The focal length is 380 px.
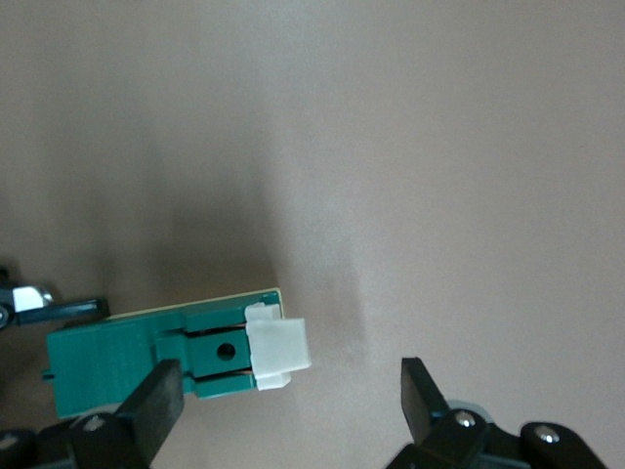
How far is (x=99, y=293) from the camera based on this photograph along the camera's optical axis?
0.220 metres

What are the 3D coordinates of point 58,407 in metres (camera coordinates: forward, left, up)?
(0.190, 0.130, -0.087)

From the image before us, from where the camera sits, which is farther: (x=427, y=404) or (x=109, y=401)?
(x=109, y=401)

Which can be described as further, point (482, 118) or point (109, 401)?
point (482, 118)

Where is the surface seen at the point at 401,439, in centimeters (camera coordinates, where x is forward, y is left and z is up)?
(23.9, -5.5, -13.0)

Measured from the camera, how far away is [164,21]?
9.09 inches

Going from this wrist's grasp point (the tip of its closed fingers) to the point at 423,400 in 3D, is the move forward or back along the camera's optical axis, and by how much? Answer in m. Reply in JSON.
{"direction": "back", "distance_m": 0.044}

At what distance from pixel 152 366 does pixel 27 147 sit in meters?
0.148

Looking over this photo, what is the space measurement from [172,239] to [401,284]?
14.5 cm

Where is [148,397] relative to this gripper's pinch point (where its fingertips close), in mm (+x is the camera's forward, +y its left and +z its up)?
(-42, 43, 8)

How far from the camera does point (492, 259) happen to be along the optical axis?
9.90 inches

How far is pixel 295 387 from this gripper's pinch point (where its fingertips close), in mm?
76

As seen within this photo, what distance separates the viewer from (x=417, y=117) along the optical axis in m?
0.249

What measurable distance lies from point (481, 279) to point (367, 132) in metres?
0.123

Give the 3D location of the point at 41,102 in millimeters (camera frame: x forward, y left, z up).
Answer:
(220, 161, 79)

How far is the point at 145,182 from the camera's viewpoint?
0.740 feet

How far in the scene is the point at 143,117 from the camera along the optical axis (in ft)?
0.745

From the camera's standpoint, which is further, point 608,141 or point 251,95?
point 608,141

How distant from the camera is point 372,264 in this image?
241 millimetres

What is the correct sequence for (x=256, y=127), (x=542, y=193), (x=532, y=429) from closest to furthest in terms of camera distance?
(x=532, y=429) → (x=256, y=127) → (x=542, y=193)

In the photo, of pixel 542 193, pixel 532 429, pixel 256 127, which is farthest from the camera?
pixel 542 193

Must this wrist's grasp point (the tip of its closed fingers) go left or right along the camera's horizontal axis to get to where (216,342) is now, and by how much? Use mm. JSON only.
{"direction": "left", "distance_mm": 37}

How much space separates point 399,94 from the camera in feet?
0.813

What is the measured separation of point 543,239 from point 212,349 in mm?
225

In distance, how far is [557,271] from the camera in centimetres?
25.7

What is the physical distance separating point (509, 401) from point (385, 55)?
244 millimetres

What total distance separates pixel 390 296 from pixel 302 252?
0.207ft
